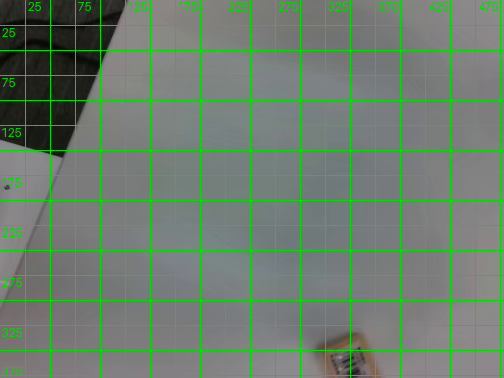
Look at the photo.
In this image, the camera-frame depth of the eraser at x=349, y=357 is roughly 23 centimeters.
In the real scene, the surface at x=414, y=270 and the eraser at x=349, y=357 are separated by 6 centimeters, point to point.
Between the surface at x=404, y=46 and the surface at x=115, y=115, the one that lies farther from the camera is the surface at x=404, y=46.
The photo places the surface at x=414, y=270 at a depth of 26 centimeters.
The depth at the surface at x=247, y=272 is 24 centimeters.
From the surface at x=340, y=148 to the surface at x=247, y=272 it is 9 centimeters.
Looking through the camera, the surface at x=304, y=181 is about 26 centimeters away.
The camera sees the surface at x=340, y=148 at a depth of 27 centimeters.
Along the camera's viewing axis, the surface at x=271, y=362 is 23 centimeters out.
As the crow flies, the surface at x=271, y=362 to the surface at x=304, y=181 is 9 centimeters.
